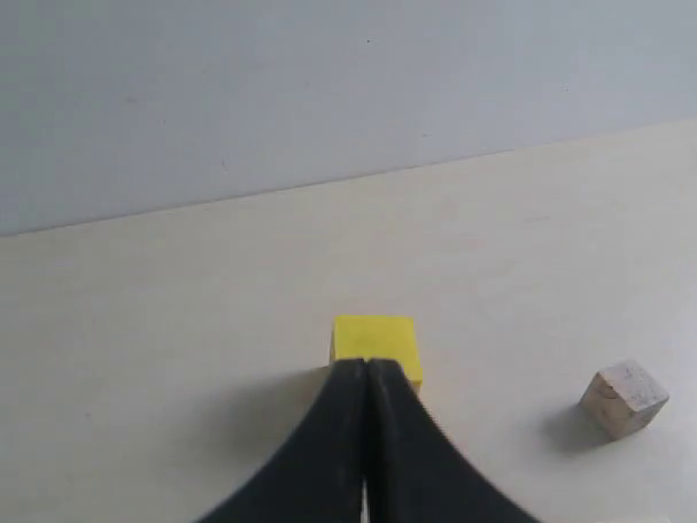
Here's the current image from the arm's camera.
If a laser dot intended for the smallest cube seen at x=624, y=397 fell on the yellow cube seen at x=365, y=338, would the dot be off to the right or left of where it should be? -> left
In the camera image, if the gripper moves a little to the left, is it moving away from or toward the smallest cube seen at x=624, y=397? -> away from
